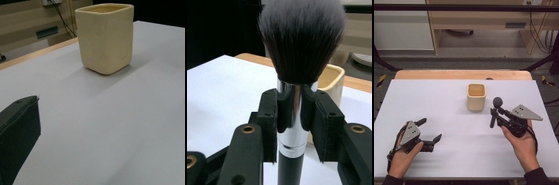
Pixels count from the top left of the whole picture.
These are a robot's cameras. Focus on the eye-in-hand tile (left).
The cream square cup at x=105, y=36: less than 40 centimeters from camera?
yes

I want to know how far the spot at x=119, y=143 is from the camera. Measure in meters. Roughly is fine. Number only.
0.19

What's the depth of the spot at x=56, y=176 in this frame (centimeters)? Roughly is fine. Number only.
16

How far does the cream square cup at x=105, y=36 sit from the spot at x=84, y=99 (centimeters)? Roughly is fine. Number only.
11

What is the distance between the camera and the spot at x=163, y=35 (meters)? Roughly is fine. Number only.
0.47

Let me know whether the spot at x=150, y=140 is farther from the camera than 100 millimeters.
yes

